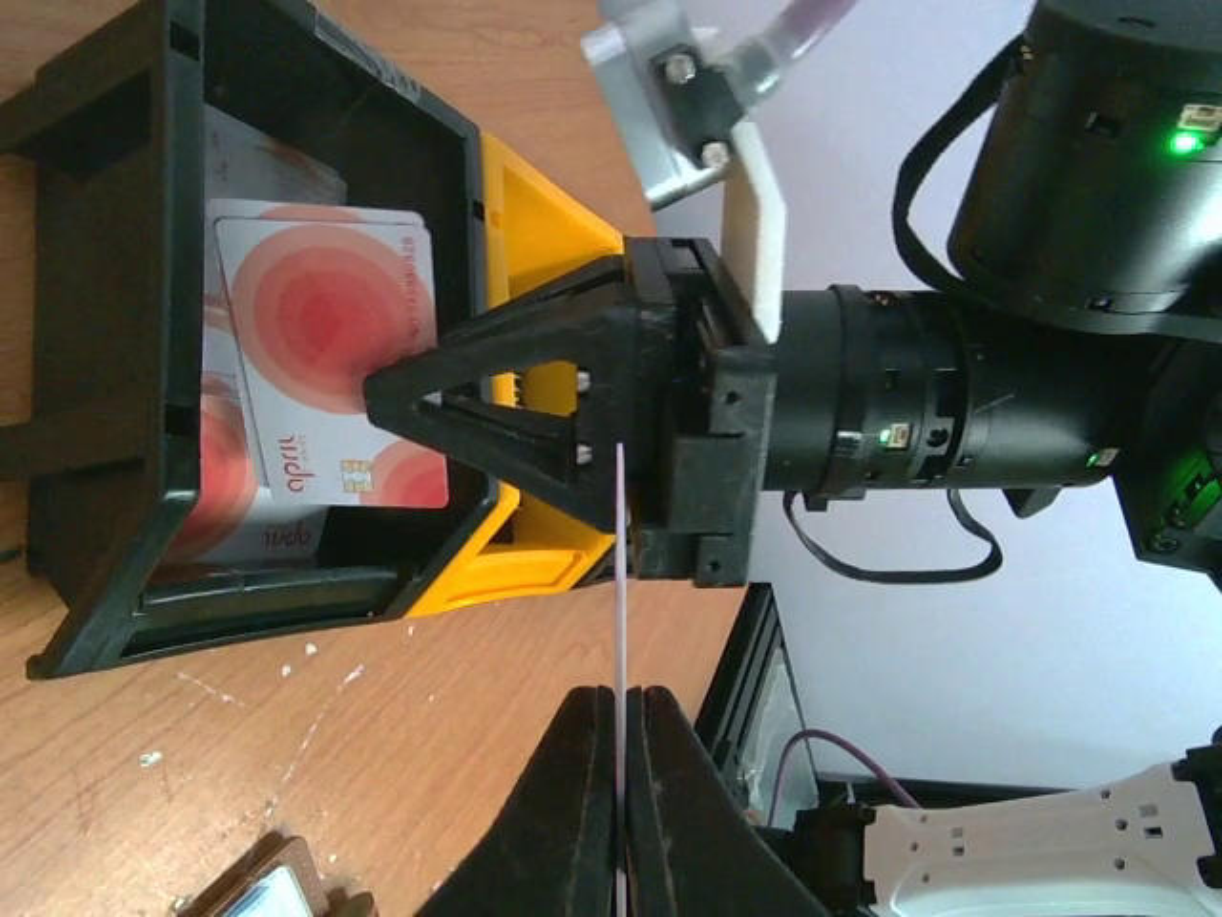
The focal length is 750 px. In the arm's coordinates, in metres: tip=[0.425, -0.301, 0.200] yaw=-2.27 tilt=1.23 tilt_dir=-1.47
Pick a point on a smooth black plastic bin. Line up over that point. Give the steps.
Smooth black plastic bin: at (107, 123)
Spot straight below the gripper: left of the picture
Gap right in the picture ≈ -0.016 m (measured in the arm's xy plane; from this camera angle, the point appears right of the landing spot)
Gap up in the picture ≈ 0.140 m
Picture right, in the arm's axes = (cos(yaw), sin(yaw)) = (cos(-2.27), sin(-2.27)) = (-0.644, -0.765)
Picture up, in the arm's axes = (-sin(yaw), cos(yaw)) = (0.765, -0.644)
Move = gap right × picture right + gap up × picture up = -0.016 × (-0.644, -0.765) + 0.140 × (0.765, -0.644) = (0.117, -0.078) m
Target = tip + move = (0.425, -0.301) + (0.117, -0.078) = (0.542, -0.379) m
Distance to move = √(0.117² + (-0.078)²) = 0.141 m
Lined up before the move (within 0.02 m)? 0.141 ≥ 0.02, so no
